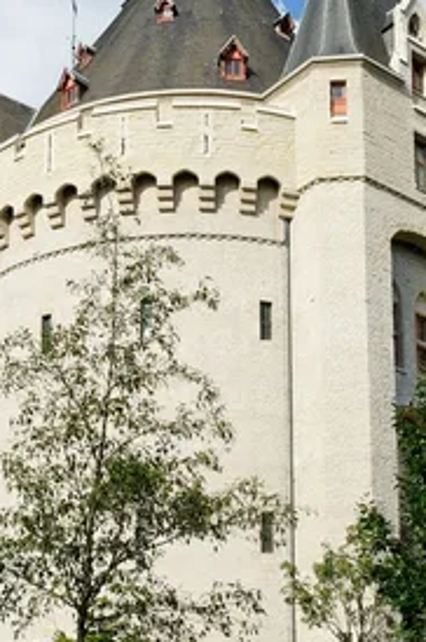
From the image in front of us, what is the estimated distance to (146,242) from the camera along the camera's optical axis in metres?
41.5

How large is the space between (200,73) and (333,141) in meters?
6.72

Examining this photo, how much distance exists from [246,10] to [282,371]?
1483 cm

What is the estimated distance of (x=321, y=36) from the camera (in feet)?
143

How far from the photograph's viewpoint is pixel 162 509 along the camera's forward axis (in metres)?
23.9

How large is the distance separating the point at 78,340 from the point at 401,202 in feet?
64.6

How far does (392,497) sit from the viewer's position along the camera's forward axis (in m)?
38.6

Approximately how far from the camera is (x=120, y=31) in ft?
163

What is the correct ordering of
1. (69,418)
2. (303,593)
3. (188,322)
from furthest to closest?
1. (188,322)
2. (303,593)
3. (69,418)

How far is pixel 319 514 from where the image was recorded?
126 feet

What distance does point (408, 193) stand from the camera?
42254mm

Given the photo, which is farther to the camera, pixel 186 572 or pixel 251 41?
pixel 251 41

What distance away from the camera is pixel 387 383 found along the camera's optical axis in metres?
39.6

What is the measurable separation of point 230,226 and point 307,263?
8.34 ft

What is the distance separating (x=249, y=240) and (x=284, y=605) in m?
10.3

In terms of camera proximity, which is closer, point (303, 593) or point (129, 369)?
point (129, 369)

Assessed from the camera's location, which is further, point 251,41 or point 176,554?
point 251,41

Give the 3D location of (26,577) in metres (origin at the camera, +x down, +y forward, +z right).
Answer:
(4.16, 23.77, -3.02)

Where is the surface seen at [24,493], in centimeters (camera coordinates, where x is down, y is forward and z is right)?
(281, 2394, -309)

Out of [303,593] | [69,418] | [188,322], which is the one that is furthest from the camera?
[188,322]

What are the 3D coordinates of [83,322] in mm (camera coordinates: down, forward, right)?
(18, 24200, -2155)

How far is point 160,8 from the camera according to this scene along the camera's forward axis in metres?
48.9

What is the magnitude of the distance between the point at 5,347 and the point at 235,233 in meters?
17.5
